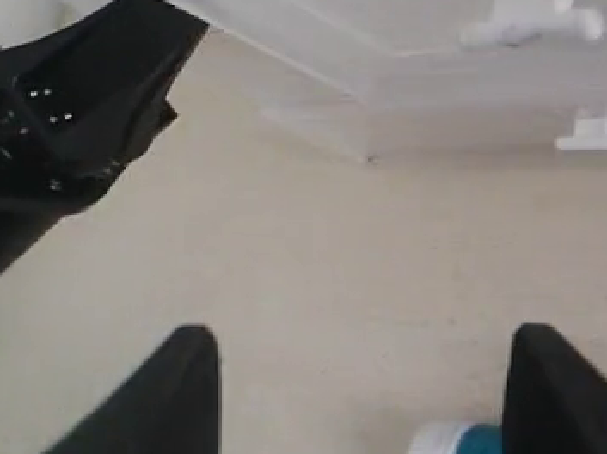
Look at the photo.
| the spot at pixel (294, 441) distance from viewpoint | 0.448 m. |
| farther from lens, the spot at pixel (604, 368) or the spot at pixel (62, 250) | The spot at pixel (62, 250). |
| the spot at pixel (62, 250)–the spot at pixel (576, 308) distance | 0.535 m. |
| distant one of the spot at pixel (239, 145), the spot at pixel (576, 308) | The spot at pixel (239, 145). |
